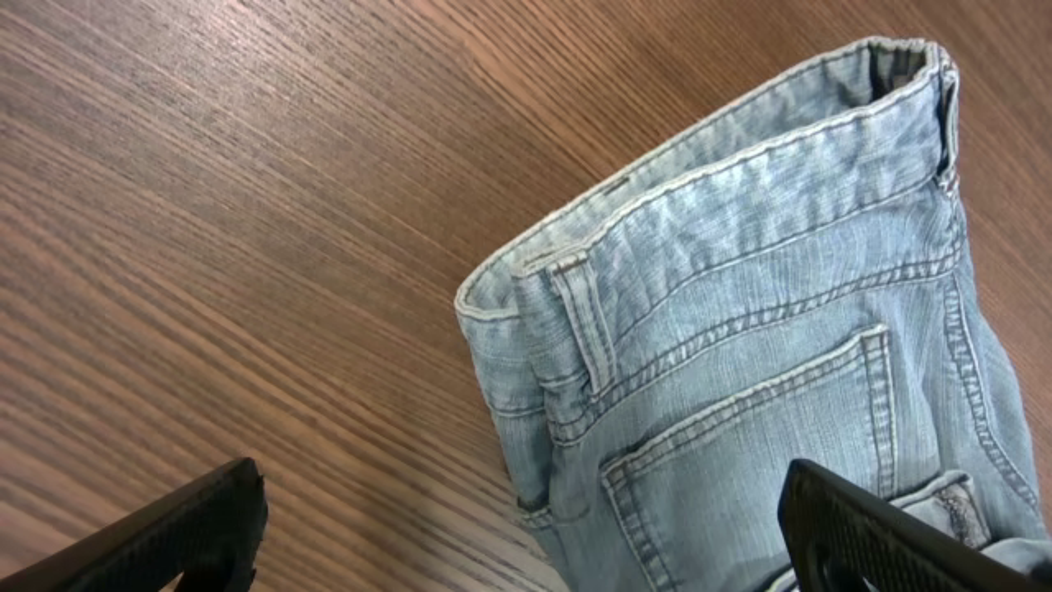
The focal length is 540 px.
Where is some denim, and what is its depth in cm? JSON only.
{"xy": [725, 326], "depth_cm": 21.4}
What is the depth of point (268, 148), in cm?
18.3
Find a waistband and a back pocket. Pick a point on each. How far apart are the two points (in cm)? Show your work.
Waistband: at (753, 178), depth ≈ 19.1 cm
Back pocket: at (696, 485), depth ≈ 22.1 cm
Gap across the image ≈ 12.2 cm
Depth gap = 22.1 - 19.1 = 3.0 cm
Total distance = √(gap across the image² + depth gap²) = √(12.2² + 3.0²) = 12.6 cm
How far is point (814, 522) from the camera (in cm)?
8.5
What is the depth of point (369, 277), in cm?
19.8
